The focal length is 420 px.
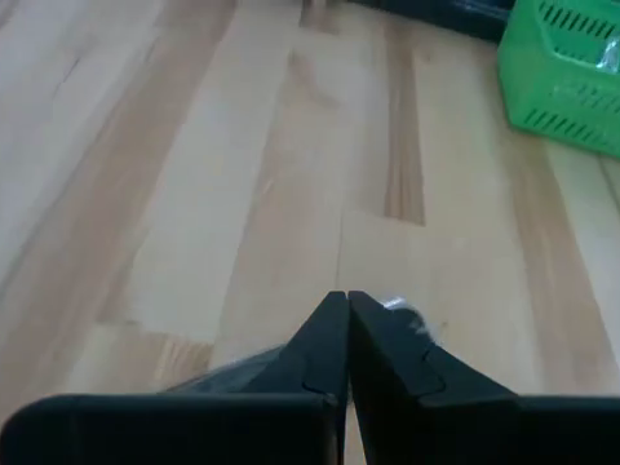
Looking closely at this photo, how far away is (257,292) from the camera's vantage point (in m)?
0.17

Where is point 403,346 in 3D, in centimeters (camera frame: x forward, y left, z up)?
(7.3, -1.6, -2.0)

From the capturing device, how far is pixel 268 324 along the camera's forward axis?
16.5 centimetres

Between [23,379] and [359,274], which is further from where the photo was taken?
[359,274]

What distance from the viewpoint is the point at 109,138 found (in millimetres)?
204

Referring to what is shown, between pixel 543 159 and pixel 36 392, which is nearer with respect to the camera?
pixel 36 392

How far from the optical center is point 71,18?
9.90 inches

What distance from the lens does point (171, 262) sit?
172 mm

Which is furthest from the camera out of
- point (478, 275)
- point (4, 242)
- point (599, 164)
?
point (599, 164)

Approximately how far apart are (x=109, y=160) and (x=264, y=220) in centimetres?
7.8

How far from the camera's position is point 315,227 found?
198 mm

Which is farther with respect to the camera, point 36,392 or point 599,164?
point 599,164

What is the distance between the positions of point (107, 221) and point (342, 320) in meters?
0.13

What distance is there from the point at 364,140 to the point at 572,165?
5.71 inches

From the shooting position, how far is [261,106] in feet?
0.79

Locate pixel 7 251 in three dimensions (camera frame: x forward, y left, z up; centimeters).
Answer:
(16.0, 11.6, -0.7)

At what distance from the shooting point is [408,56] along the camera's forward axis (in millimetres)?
308

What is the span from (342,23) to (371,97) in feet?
0.28

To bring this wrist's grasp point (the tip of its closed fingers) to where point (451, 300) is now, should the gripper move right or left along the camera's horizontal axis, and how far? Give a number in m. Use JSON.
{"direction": "right", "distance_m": 0.053}

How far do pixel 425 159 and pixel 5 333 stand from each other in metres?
0.21

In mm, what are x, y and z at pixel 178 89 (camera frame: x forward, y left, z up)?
(234, 73, 80)

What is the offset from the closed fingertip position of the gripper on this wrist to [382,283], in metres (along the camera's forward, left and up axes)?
(0.078, -0.022, -0.003)

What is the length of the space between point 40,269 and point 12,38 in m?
0.15

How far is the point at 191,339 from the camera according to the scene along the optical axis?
0.16 meters

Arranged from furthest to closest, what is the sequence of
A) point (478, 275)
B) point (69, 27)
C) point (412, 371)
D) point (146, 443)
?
point (69, 27) > point (478, 275) > point (412, 371) > point (146, 443)

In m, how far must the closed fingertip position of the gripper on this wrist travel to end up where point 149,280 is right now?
0.09

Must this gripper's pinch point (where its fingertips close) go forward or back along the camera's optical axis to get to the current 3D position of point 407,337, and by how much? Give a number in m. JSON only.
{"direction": "back", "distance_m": 0.033}
